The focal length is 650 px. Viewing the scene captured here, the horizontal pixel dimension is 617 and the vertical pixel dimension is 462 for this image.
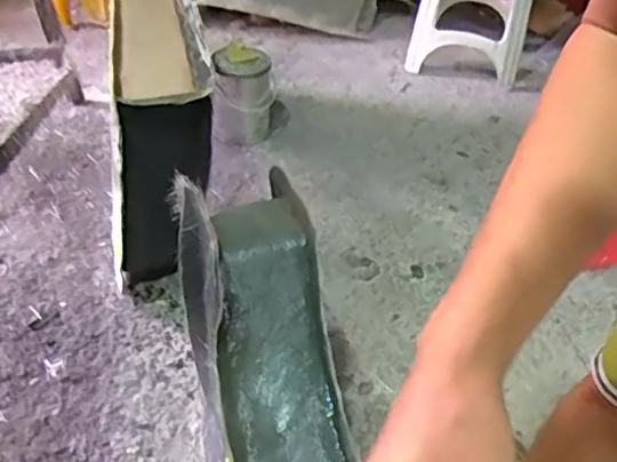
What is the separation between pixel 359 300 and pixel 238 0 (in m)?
1.15

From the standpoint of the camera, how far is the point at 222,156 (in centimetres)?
158.7

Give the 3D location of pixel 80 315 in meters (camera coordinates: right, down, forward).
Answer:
(-0.432, 0.159, 1.234)

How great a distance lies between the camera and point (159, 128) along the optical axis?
1.04 meters

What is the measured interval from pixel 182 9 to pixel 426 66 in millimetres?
1027

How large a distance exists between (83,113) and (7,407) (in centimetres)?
79.8

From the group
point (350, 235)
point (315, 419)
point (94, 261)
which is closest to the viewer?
point (315, 419)

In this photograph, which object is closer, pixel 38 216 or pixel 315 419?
pixel 315 419

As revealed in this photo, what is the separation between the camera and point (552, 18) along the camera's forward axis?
2.29m

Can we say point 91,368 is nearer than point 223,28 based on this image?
Yes

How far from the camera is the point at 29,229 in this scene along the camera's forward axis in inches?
52.49

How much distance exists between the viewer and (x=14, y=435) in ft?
3.46

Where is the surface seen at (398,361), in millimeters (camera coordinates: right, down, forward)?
(172, 250, 1247)

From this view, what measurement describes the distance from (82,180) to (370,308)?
71.1cm

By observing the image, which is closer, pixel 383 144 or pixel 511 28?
pixel 383 144

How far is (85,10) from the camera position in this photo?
183.1 centimetres

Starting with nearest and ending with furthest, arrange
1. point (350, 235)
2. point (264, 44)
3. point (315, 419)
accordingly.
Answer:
point (315, 419) → point (350, 235) → point (264, 44)

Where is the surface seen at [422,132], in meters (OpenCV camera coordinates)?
(0.329, -0.286, 1.885)

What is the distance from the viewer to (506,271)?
30.1 cm

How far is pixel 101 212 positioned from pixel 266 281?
71.0 cm

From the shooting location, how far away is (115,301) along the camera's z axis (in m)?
1.27

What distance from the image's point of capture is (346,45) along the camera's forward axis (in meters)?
2.19

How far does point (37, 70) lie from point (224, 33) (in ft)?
1.92
